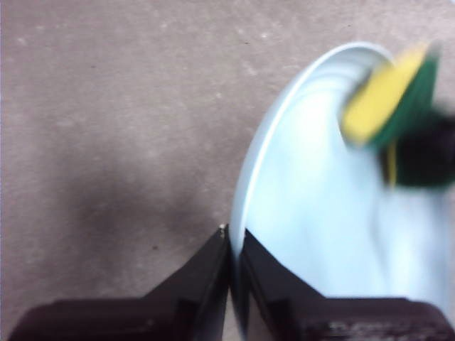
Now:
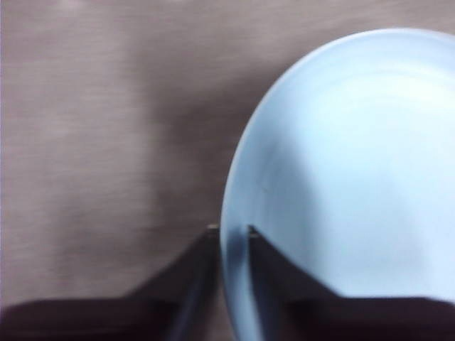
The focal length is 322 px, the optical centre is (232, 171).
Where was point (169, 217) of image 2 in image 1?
[46, 257]
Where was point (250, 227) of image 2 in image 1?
on the gripper
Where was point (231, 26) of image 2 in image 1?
[94, 137]
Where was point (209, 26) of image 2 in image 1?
[79, 136]
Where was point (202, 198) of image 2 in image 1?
[70, 243]
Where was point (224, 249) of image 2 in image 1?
moved
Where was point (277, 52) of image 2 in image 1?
[124, 152]
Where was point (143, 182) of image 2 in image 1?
[27, 236]
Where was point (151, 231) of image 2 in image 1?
[32, 267]
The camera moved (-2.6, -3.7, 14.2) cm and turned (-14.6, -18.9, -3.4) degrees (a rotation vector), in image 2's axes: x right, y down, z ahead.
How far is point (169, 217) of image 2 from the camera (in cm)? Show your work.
Same point in image 1: (46, 257)
Lens distortion: small
Without the rotation = (46, 257) rotated by (14.6, 18.9, 3.4) degrees = (170, 161)
Shift in y = 161 - 217 = -56 px
Pixels from centre = 161 - 171 = -10 px
Depth = (focal length * move down - pixels from centre * move ahead) / shift = (322 * (-3.7) - (-10) * 14.2) / (-56) = (-1191.4 - (-142)) / (-56) = -1049.4 / (-56) = 18.7 cm
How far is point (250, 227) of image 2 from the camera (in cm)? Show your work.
Same point in image 1: it moves with the camera, so can't triangulate
Estimated depth: about 12.9 cm
